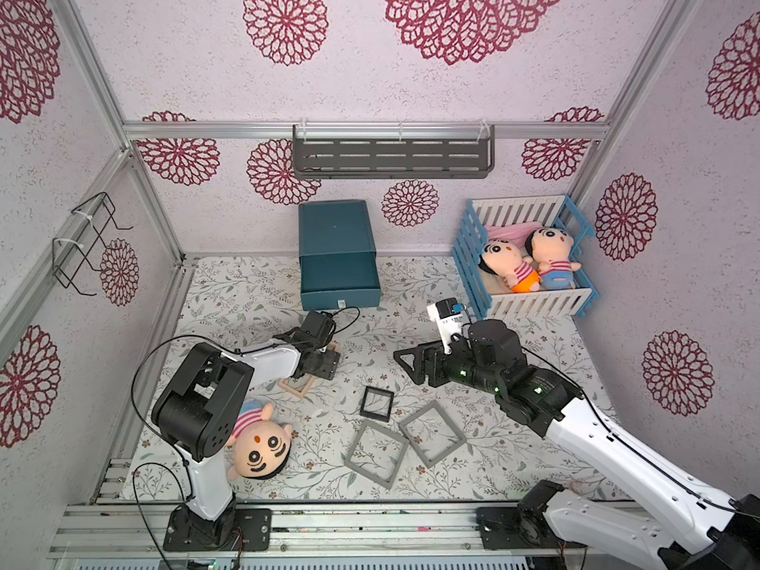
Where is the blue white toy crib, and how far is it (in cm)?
(514, 256), 103.8 cm
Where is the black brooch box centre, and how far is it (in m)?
(376, 403), 0.930 m
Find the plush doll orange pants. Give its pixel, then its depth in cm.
(502, 258), 104.9 cm
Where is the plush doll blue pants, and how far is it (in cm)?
(551, 247), 104.5 cm
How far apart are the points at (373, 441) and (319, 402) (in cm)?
15.6
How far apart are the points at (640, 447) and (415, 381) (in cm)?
30.9
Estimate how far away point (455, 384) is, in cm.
96.2
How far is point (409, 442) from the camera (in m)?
0.85
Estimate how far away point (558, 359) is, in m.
1.00
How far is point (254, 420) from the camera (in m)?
0.83
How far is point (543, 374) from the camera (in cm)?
55.7
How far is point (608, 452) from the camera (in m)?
0.47
